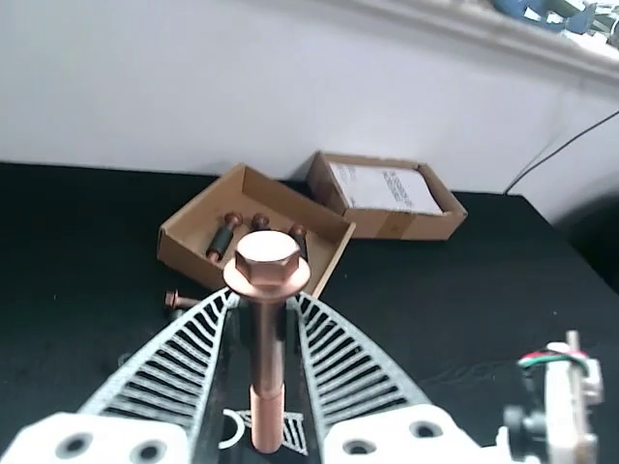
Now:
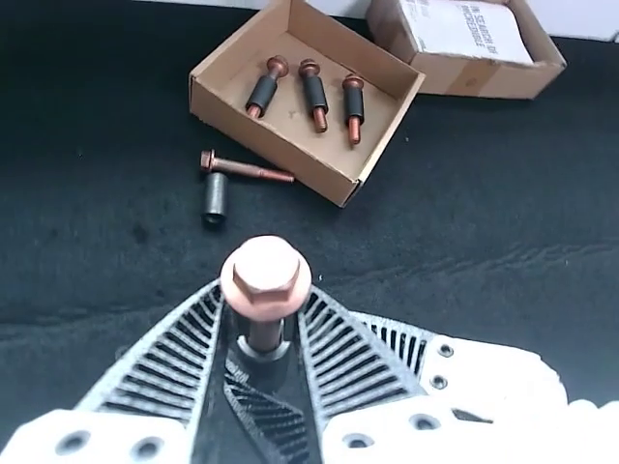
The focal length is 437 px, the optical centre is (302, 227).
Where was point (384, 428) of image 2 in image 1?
on the gripper
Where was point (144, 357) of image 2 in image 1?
on the gripper
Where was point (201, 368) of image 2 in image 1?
on the gripper
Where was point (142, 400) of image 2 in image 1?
on the gripper
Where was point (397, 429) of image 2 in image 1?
on the gripper
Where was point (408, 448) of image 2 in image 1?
on the gripper
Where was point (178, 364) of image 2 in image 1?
on the gripper
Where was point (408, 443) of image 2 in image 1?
on the gripper
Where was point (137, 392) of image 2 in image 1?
on the gripper
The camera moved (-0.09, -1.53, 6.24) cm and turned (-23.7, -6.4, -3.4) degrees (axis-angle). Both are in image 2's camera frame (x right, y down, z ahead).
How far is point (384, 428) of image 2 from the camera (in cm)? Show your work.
Match in image 1: it moves with the camera, so can't triangulate
Estimated depth: about 7.4 cm
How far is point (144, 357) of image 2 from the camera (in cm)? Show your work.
Match in image 1: it moves with the camera, so can't triangulate
Estimated depth: about 9.4 cm
